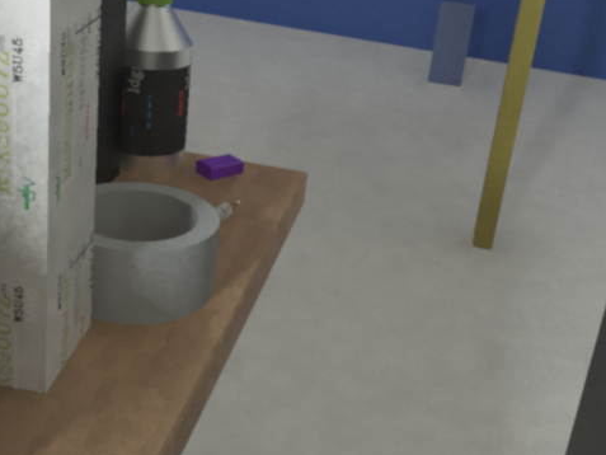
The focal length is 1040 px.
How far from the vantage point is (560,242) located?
2.464 meters

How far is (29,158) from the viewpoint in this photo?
483 mm

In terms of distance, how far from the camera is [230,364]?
1.817m

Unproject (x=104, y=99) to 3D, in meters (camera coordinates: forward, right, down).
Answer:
(0.752, -0.144, -0.093)

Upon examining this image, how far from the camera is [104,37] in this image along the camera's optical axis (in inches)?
28.68

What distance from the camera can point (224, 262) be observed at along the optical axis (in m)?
0.698

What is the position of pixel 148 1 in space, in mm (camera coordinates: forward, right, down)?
(783, -117, -170)

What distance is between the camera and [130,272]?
597mm

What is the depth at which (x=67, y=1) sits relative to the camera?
47.6cm

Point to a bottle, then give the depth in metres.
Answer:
(155, 83), 0.792 metres

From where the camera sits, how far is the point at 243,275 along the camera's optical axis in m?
0.685

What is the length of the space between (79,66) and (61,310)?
0.128 m

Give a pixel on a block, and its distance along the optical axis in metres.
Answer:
(219, 167), 0.824 metres
